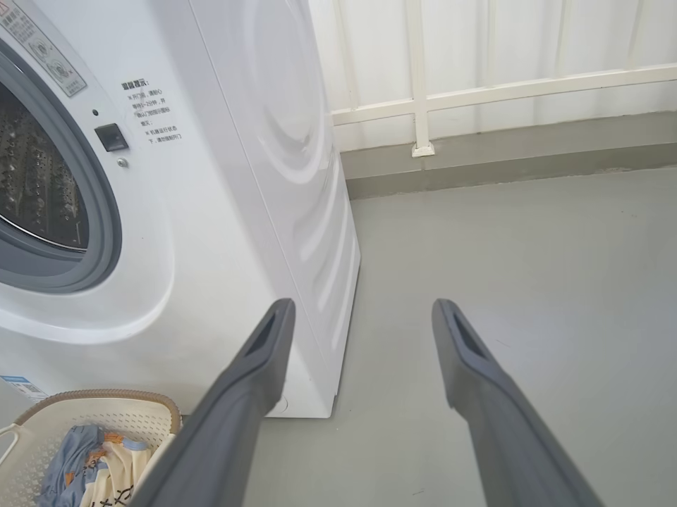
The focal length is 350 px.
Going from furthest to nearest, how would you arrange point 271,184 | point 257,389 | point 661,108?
point 661,108, point 271,184, point 257,389

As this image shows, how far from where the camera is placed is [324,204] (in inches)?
21.50

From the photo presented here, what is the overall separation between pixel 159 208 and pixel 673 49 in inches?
48.25

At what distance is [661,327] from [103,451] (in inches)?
34.03

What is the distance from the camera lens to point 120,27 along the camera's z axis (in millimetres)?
229

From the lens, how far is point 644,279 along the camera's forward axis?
596 millimetres

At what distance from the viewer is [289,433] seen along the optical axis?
528mm

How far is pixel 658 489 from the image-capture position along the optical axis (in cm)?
36.3

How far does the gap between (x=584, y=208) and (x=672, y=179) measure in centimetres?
25.5

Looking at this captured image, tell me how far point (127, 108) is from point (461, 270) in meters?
0.645

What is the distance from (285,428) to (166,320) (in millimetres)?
257

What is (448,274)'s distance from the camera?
0.729 m

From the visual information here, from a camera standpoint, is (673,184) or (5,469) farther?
(673,184)

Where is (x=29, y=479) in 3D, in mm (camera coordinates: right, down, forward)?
(-430, 316, 478)

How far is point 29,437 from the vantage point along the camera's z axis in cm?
49.0

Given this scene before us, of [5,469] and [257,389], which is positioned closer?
[257,389]

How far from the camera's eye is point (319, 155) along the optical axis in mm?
540

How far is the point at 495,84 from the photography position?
97.6cm

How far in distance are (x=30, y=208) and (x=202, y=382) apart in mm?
342

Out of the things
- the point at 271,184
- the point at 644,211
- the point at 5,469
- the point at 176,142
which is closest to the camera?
the point at 176,142

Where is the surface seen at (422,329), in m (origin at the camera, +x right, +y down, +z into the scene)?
(0.151, 0.137, 0.628)

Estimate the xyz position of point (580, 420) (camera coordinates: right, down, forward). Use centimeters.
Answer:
(32.1, 22.1, 44.4)

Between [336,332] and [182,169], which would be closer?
[182,169]
